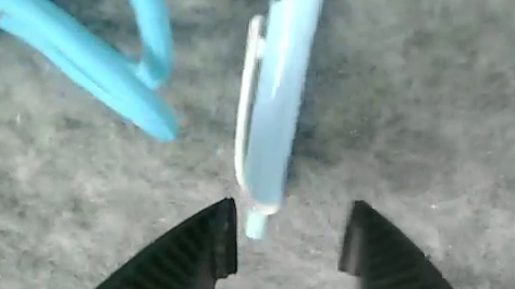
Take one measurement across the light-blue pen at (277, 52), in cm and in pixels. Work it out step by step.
Physical span ≈ 1.5 cm
Edges: (246, 46), (308, 59)
Span in the image = √((308 - 246)² + (59 - 46)²) = 63 px
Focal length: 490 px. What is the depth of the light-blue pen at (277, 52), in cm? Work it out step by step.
Depth = focal length × physical span / span in the image = 490 × 1.5 / 63 = 11.7 cm
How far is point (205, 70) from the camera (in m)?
0.120
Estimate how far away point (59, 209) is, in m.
0.141
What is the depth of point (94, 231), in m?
0.144
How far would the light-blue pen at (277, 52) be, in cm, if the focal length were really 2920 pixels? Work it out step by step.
Depth = focal length × physical span / span in the image = 2920 × 1.5 / 63 = 69.5 cm
